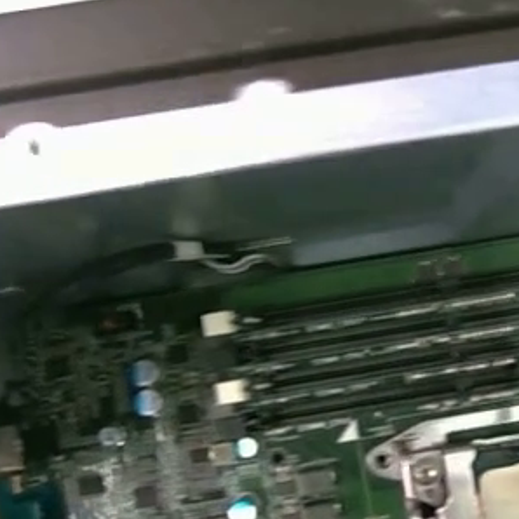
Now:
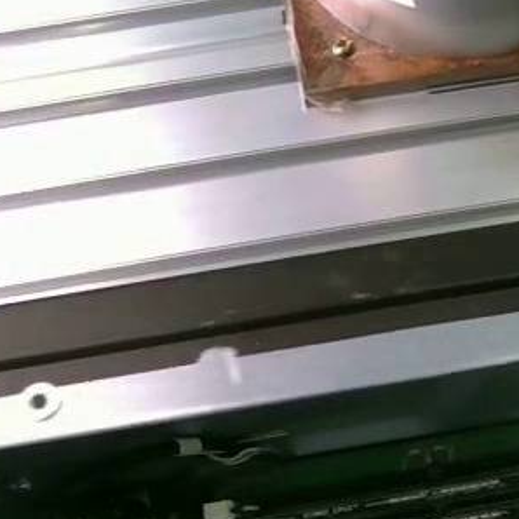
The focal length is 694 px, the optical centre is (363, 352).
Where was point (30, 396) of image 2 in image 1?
[27, 141]
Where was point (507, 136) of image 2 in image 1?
out of view
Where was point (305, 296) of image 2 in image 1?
[377, 13]
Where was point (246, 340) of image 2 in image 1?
[301, 71]
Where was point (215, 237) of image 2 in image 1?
hidden
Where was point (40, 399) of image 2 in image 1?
[38, 145]
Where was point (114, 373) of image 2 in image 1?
[131, 112]
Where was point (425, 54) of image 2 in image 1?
out of view
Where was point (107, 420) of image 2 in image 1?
[126, 172]
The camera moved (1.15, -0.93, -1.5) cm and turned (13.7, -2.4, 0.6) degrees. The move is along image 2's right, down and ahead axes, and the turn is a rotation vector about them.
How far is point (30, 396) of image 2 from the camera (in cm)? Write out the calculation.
Match in image 1: (27, 141)
Lens distortion: small
Without the rotation = (27, 141) rotated by (-13.7, 2.4, -0.6) degrees = (74, 318)
Parallax in y = 318 - 396 = -78 px
Pixels from centre = 318 - 352 = -34 px
Depth = (focal length * move down - pixels from centre * move ahead) / parallax = (694 * (-0.93) - (-34) * (-1.5)) / (-78) = (-645.42 - 51) / (-78) = -696.42 / (-78) = 8.9 cm
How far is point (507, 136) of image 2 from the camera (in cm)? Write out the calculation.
Match in image 1: out of view, so can't triangulate
Depth ≈ 28.4 cm
